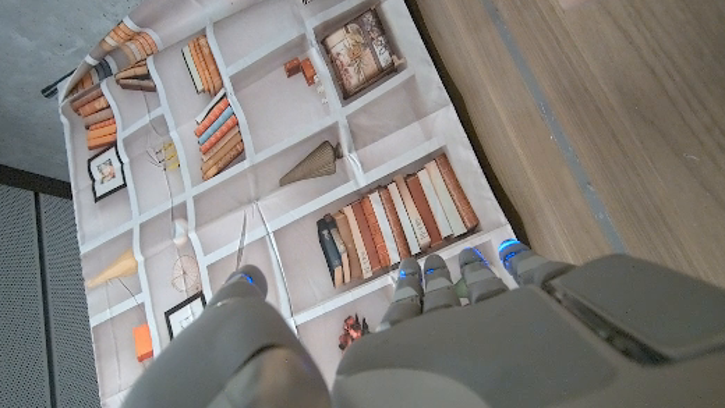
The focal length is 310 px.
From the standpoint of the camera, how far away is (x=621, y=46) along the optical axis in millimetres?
191

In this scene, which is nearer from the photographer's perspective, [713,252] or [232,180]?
[713,252]

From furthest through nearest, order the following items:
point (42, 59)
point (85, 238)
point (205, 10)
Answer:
point (42, 59) > point (205, 10) > point (85, 238)

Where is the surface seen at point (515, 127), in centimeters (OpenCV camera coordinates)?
(17.8, -8.1, 37.3)

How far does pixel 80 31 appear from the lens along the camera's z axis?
3.007ft

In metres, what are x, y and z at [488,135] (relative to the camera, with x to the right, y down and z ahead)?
(0.188, -0.092, 0.473)

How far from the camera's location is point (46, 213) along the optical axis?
4.121 ft

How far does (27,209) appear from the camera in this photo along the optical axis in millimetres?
1204

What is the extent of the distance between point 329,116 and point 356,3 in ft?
0.697

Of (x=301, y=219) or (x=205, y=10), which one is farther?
(x=205, y=10)

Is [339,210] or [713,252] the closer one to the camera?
[713,252]

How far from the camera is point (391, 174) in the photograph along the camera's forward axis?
54.6 cm

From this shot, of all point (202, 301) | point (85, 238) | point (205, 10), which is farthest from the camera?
point (205, 10)

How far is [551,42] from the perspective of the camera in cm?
25.5

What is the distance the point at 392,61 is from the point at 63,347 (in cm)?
148.4

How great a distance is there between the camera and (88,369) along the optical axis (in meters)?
1.142

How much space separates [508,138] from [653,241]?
0.218 metres

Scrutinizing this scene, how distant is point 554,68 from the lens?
26.3 centimetres

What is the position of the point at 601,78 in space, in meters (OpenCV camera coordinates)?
(0.159, -0.076, 0.215)

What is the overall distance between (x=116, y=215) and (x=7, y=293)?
2.674 ft

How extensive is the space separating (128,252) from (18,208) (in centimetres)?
99.1

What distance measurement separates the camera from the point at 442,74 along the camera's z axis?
0.571m

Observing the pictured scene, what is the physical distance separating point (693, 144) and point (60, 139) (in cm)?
171.8
